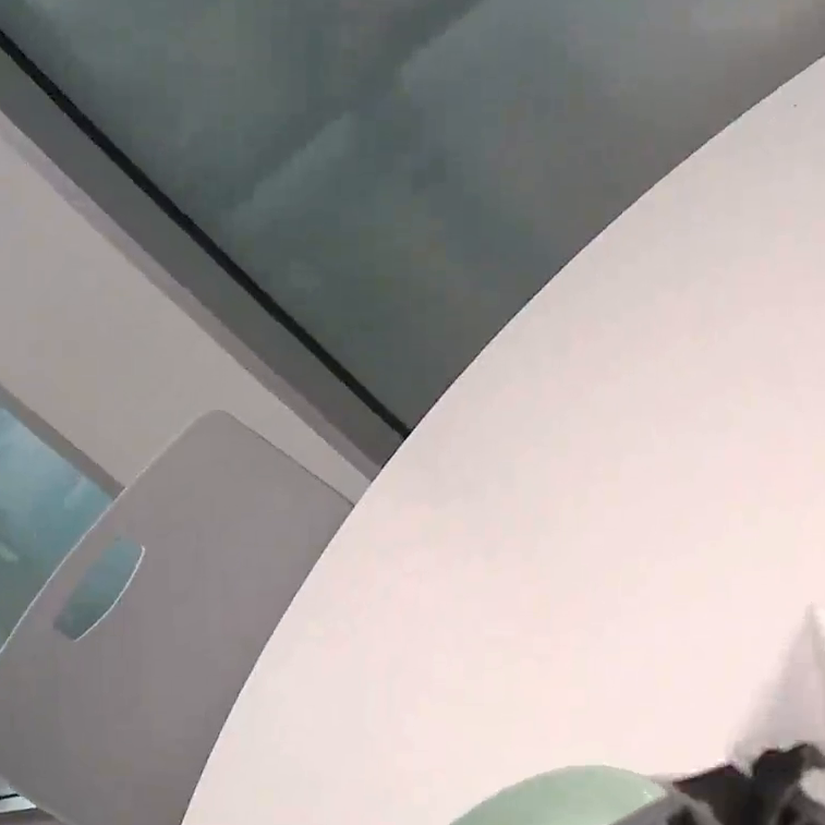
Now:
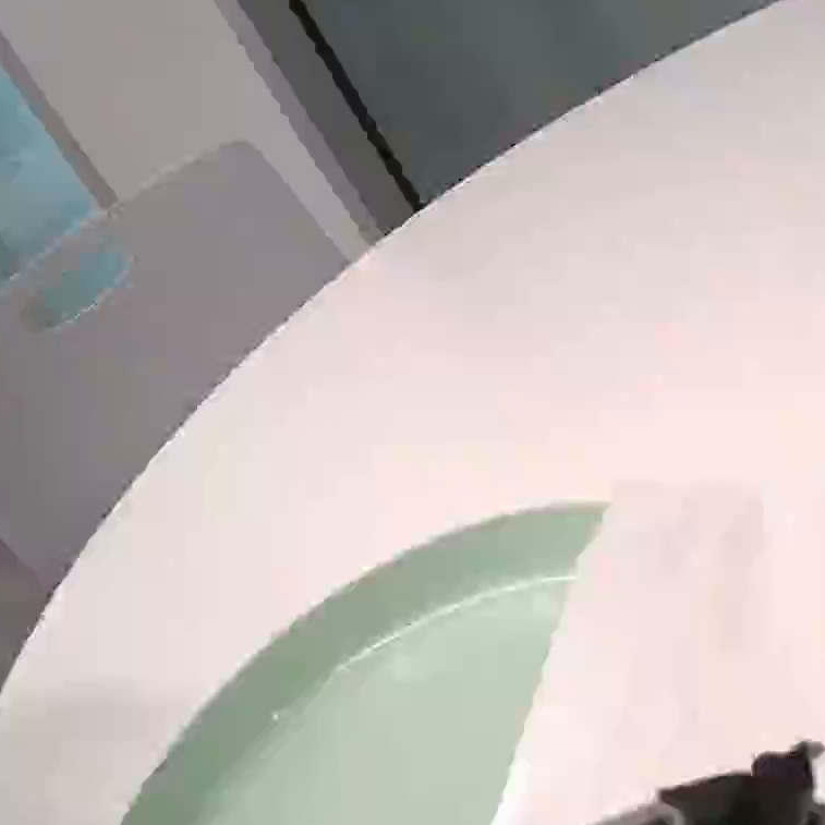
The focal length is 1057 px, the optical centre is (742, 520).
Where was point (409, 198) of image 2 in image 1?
[393, 427]
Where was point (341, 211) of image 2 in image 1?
[332, 454]
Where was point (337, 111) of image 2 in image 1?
[295, 353]
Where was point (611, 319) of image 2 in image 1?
[574, 554]
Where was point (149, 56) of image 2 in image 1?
[110, 346]
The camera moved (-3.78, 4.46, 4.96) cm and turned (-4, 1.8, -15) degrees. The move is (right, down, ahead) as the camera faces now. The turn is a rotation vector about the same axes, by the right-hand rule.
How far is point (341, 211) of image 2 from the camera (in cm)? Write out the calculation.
Match in image 1: (332, 454)
Lens distortion: too large to triangulate
Depth by eye ≈ 130.8 cm
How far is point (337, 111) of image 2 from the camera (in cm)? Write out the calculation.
Match in image 1: (295, 353)
Lens distortion: too large to triangulate
Depth by eye ≈ 127.5 cm
